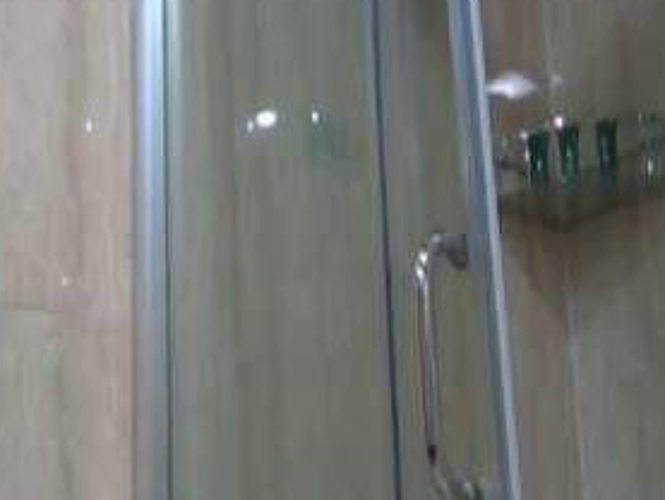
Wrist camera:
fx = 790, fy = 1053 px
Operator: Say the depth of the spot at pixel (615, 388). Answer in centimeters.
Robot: Estimated at 137.1 cm.
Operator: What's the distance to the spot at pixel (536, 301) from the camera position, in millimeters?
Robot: Roughly 1409 mm.
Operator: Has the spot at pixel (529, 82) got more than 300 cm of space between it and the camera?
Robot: No.
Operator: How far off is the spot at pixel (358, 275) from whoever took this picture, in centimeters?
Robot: That's 66.5 cm.
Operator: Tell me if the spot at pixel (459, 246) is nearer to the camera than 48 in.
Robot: Yes.
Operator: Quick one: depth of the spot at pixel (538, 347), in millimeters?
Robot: Roughly 1388 mm.
